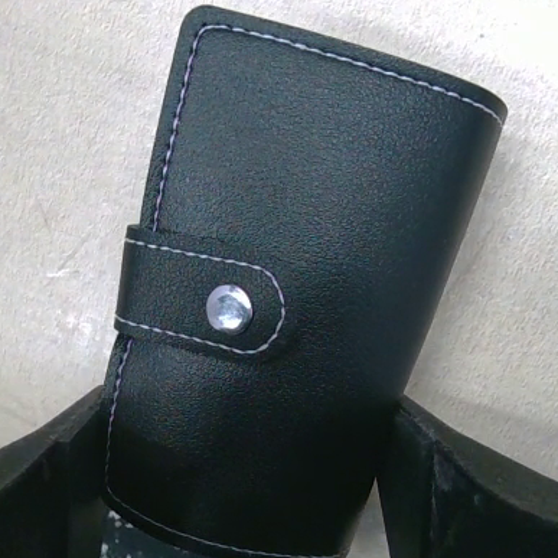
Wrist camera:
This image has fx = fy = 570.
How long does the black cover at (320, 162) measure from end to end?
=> 10.4 cm
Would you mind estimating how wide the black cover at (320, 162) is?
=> 6.3 cm
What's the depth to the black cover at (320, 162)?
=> 10.5 cm
